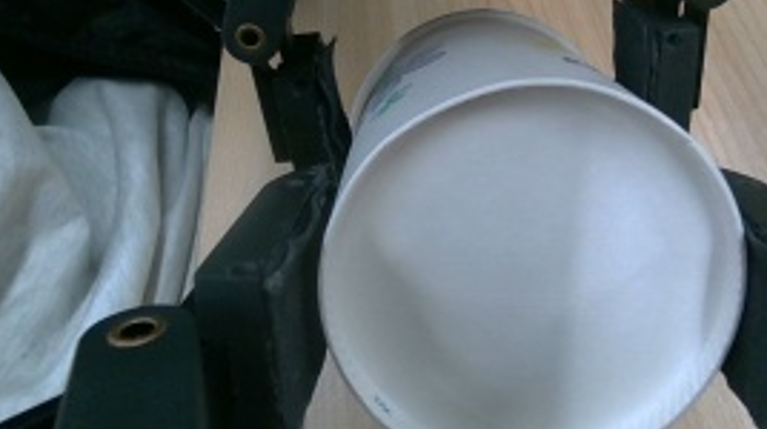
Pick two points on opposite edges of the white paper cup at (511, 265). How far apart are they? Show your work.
Actual size ≈ 4.9 cm
Endpoints: (389, 425), (637, 100)
Apparent size = √((637 − 389)² + (425 − 100)²) = 409 px
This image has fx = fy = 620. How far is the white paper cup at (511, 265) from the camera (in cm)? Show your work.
Distance from the camera = focal length × actual size ÷ apparent size = 620 × 4.9 ÷ 409 = 7.4 cm
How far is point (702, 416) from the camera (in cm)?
16.7
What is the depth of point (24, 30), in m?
0.23
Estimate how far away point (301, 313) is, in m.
0.08
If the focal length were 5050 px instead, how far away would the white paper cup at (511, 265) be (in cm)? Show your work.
Distance from the camera = focal length × actual size ÷ apparent size = 5050 × 4.9 ÷ 409 = 60.5 cm
